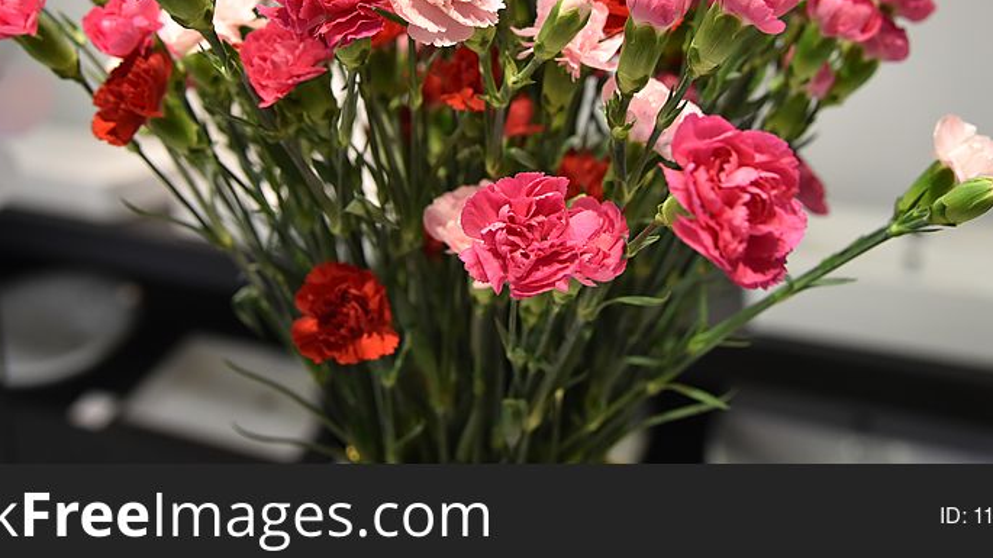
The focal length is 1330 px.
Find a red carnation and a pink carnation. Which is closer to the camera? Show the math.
Red carnation: at (342, 315), depth ≈ 44.3 cm
Pink carnation: at (737, 199), depth ≈ 36.3 cm
Depths: 36.3 < 44.3
Closer: pink carnation
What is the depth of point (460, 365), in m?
0.49
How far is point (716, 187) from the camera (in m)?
0.37
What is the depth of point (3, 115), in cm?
78.2
